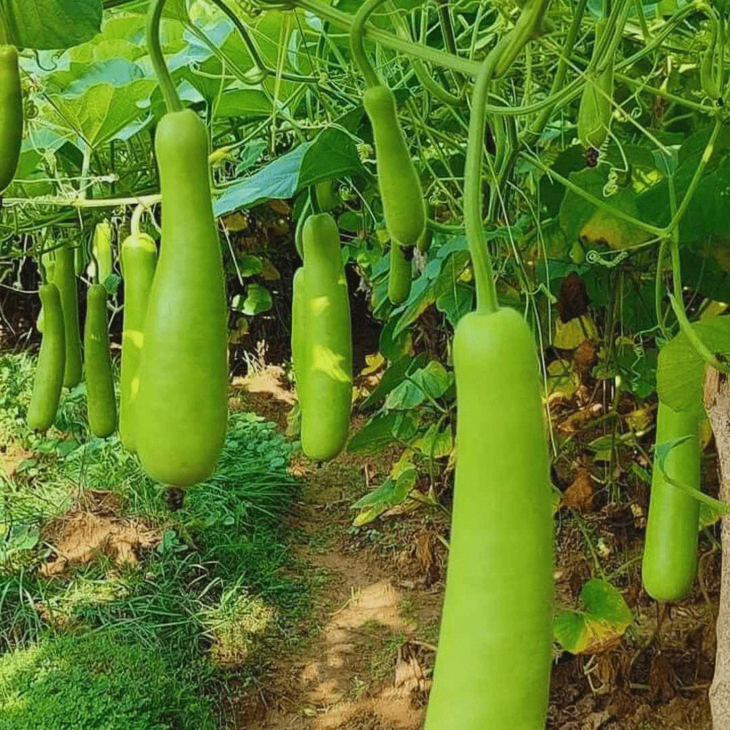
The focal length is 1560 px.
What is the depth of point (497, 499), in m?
1.230
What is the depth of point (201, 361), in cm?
136.0
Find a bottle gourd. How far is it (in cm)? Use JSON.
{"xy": [184, 320], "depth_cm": 136.0}
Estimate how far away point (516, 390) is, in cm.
126.7
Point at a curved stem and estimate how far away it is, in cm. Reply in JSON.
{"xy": [476, 194], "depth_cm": 125.3}
